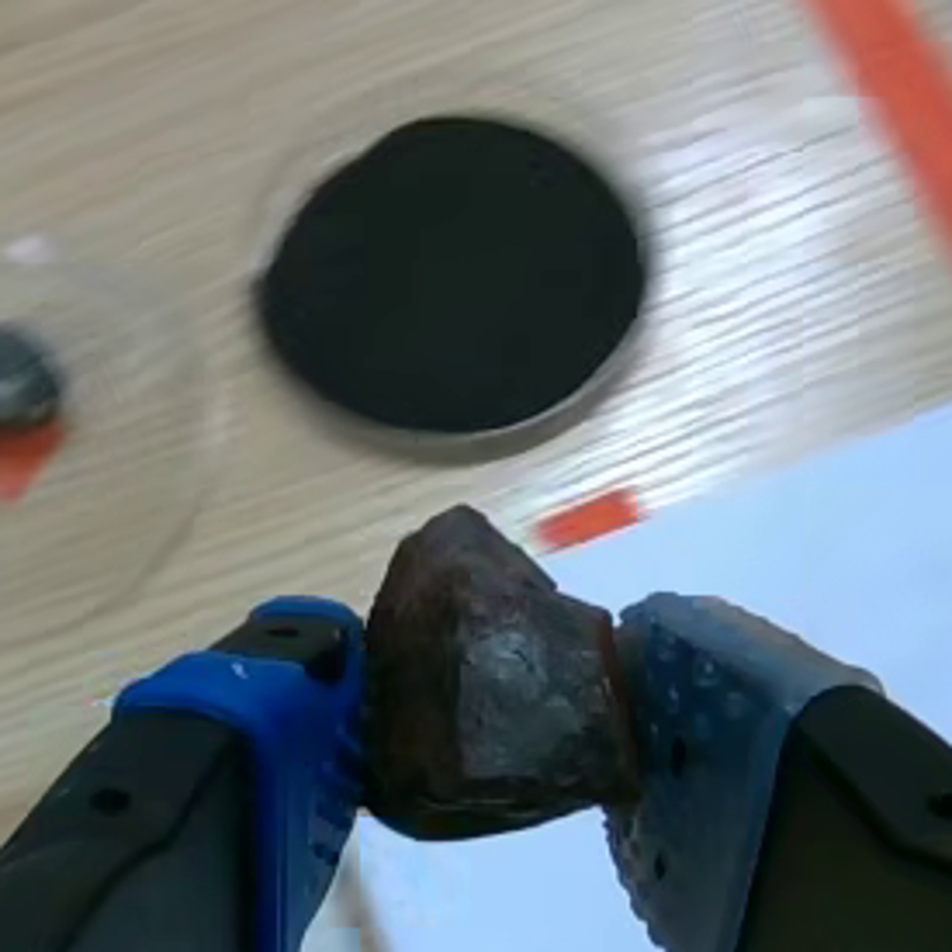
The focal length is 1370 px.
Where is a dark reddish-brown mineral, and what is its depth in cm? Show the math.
Location: (493, 701)
Opposite edges: (451, 511), (513, 827)
Apparent span = √((513 − 451)² + (827 − 511)²) = 322 px
Physical span ≈ 3.2 cm
Distance = focal length × physical span / apparent span = 1370 × 3.2 / 322 = 13.6 cm
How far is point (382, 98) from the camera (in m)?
0.302
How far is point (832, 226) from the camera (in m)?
0.282
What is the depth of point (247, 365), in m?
0.287
